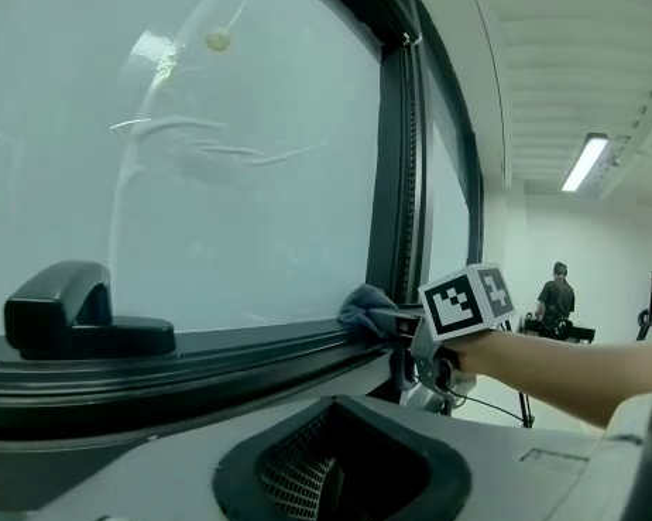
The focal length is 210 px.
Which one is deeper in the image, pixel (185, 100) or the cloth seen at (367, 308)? the cloth seen at (367, 308)
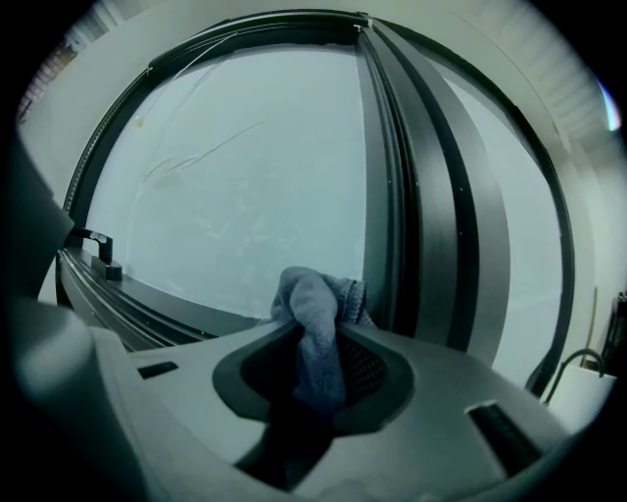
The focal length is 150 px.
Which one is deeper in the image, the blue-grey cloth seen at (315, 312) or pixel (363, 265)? pixel (363, 265)
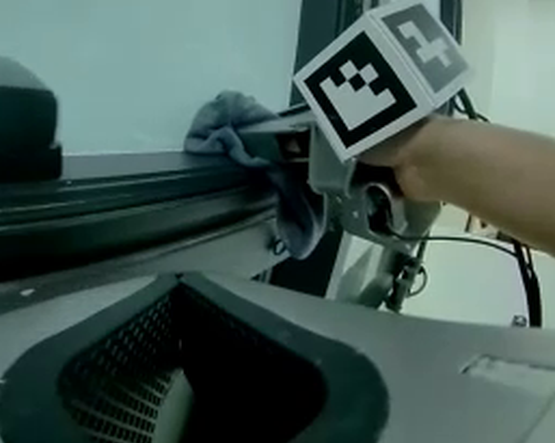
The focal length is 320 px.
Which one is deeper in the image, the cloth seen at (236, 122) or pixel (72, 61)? the cloth seen at (236, 122)
